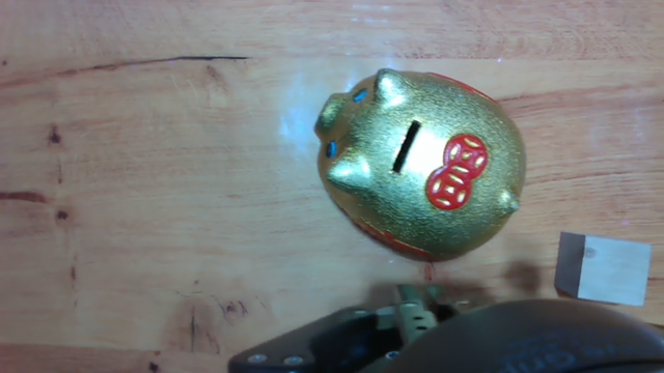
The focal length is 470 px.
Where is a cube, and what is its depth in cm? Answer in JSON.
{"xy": [604, 268], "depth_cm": 36.5}
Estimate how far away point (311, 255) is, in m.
0.43
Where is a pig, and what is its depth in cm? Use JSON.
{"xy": [424, 164], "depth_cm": 30.0}
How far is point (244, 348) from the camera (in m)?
0.43
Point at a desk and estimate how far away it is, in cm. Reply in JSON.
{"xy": [156, 207], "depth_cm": 43.6}
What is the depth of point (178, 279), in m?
0.43
